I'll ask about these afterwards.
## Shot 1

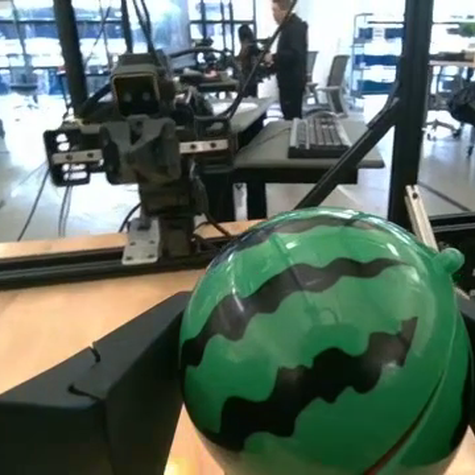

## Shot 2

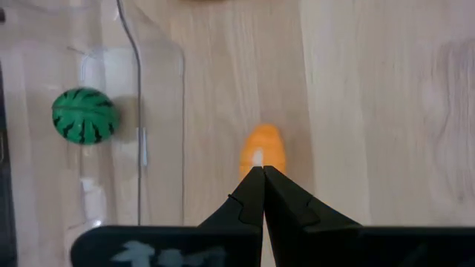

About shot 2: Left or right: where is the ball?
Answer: Left.
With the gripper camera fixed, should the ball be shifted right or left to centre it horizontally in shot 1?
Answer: Left.
